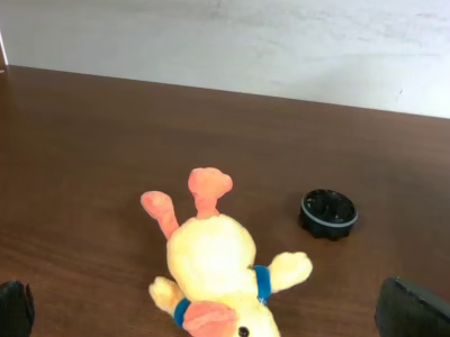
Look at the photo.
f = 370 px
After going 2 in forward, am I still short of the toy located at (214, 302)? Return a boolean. True
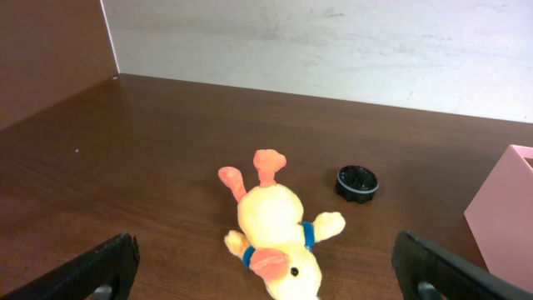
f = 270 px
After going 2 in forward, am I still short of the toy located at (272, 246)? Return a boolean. True
